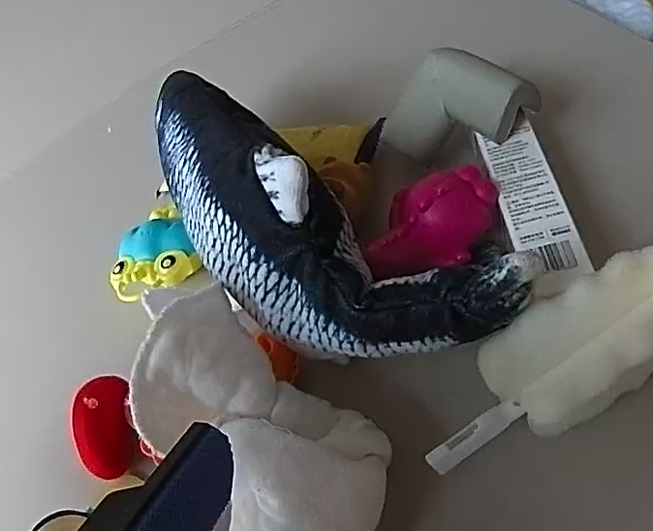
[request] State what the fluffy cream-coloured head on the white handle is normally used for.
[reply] dusting surfaces
[request] How far does the camera sit from the point at (x=363, y=375)? I need it in centimeters.
[reply] 24.9 centimeters
[request] I want to know how far the point at (x=371, y=484) is from the camera. I need it in centimeters.
[reply] 18.4 centimeters
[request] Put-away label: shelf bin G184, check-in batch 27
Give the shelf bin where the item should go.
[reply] G184
[request] Which one is closer to the lens, the point at (x=534, y=198) or the table at (x=573, y=479), in this image?
[reply] the table
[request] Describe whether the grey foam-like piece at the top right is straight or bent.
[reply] It is bent at an angle.
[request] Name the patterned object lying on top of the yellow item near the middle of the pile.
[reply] the black-and-white toy fish
